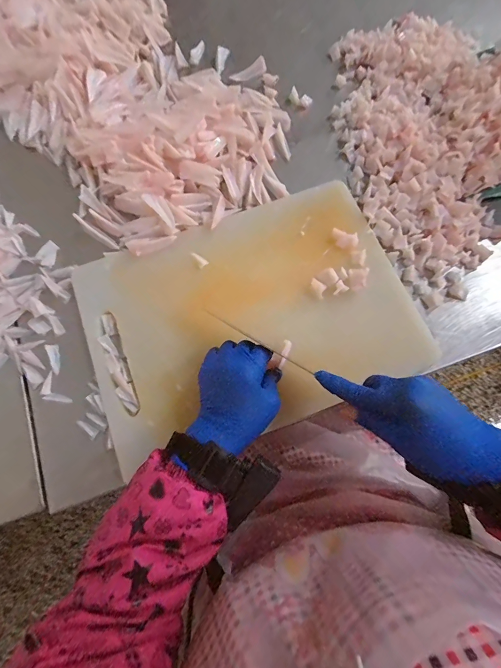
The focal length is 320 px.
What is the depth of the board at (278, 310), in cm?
38.7
